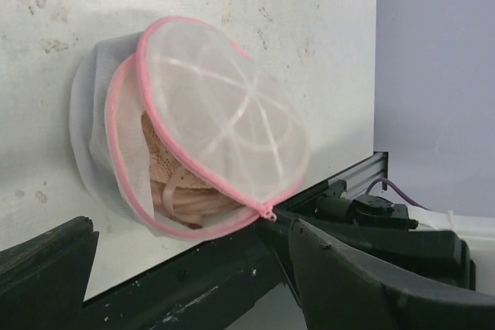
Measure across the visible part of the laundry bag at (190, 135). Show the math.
Real span ≈ 19.9 cm
Opposite edges: (81, 63), (285, 198)
Span in the image = √((285 - 81)² + (198 - 63)²) = 245 px
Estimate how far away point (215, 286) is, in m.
0.428
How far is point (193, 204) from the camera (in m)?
0.223
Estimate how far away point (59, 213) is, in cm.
28.6
